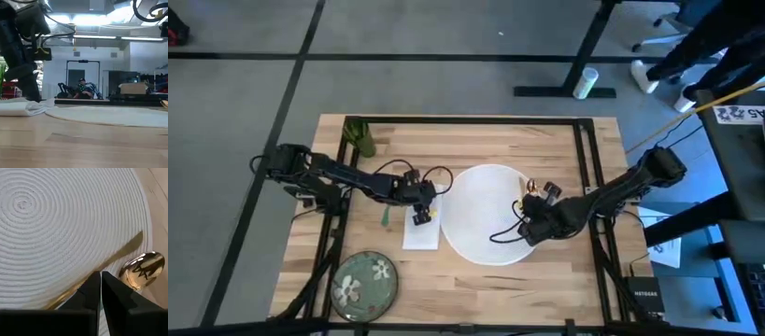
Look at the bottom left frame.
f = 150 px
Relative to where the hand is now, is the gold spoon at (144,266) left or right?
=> Right
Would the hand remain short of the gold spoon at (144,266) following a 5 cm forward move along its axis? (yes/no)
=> Yes
